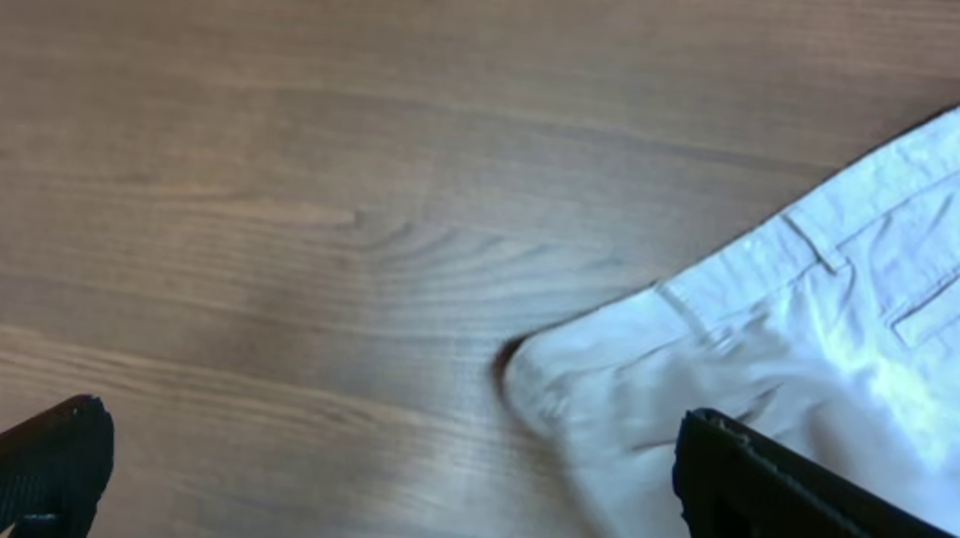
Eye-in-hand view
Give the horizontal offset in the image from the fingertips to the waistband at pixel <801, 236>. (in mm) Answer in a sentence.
For the fingers to line up with the waistband at pixel <801, 236>, the hand should shift 282 millimeters to the right.
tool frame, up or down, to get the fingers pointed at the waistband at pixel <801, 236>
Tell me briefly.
Go down.
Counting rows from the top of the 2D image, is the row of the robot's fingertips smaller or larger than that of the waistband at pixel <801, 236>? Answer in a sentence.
The row number is larger for the robot's fingertips.
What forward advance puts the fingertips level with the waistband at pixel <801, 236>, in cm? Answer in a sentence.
The fingertips would draw even with the waistband at pixel <801, 236> after a forward move of 30 centimeters.
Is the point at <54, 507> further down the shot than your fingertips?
Yes.
